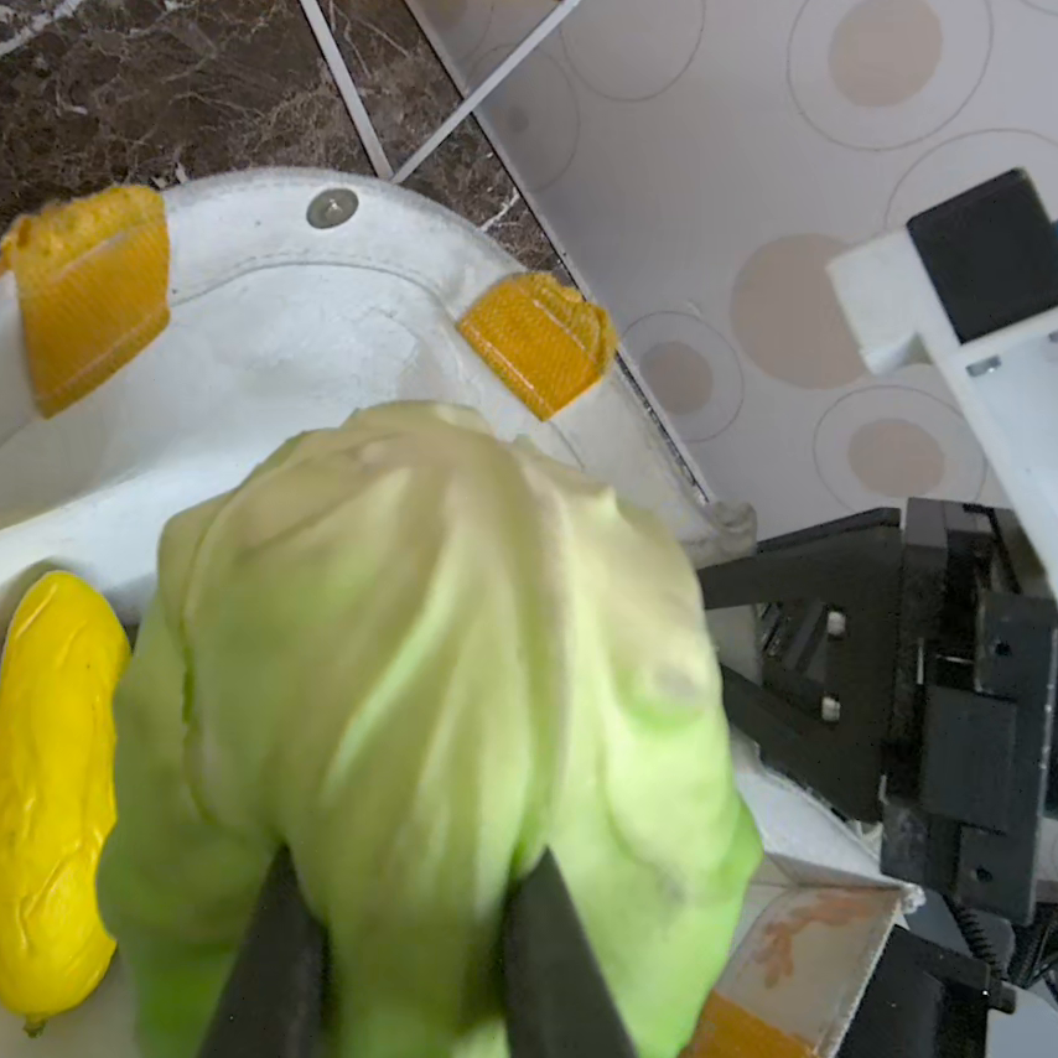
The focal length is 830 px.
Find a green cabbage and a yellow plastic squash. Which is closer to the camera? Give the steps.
Green cabbage: pixel (421, 694), depth ≈ 7.9 cm
Yellow plastic squash: pixel (41, 793), depth ≈ 25.1 cm
Compare the depths: 7.9 < 25.1
Closer to the camera: green cabbage
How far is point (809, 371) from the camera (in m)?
0.59
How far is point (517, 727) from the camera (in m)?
0.08
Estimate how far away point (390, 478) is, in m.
0.09
